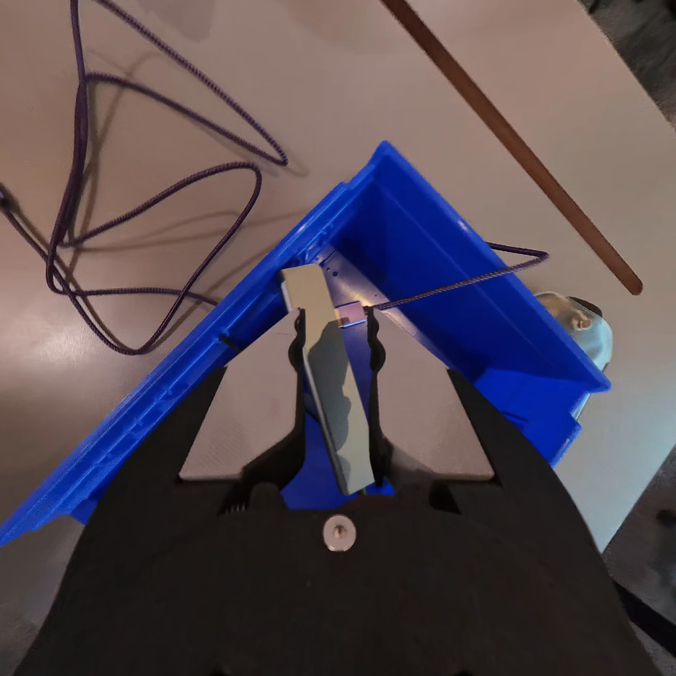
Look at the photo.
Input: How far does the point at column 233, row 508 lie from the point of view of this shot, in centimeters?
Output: 6.3 centimeters
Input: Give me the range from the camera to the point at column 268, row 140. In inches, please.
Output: 9.6 inches
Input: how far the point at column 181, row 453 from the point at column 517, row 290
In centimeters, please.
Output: 19.0 centimeters
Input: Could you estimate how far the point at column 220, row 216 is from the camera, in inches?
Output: 9.5 inches
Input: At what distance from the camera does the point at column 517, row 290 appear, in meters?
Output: 0.174 meters
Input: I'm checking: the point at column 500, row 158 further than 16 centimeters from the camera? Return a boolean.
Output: True
